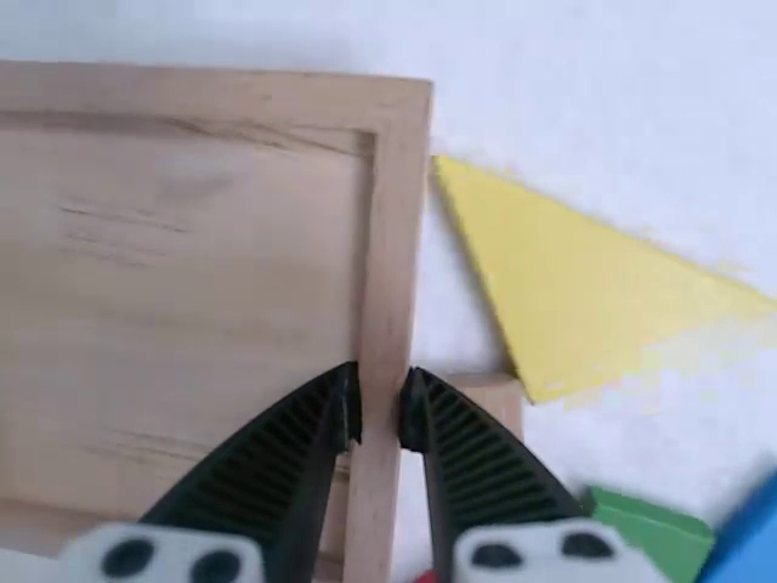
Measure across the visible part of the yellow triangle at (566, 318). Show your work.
True span ~ 4.5 cm
Opposite edges: (531, 399), (608, 225)
Span in the image = sqrt((608 - 531)**2 + (399 - 225)**2) = 190 px
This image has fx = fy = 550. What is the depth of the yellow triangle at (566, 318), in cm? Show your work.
Depth = focal length * true span / span in the image = 550 * 4.5 / 190 = 13.0 cm
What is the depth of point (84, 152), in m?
0.129
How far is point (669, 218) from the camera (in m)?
0.126
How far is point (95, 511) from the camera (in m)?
0.159
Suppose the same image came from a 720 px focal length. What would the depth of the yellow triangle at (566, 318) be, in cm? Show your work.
Depth = focal length * true span / span in the image = 720 * 4.5 / 190 = 17.1 cm
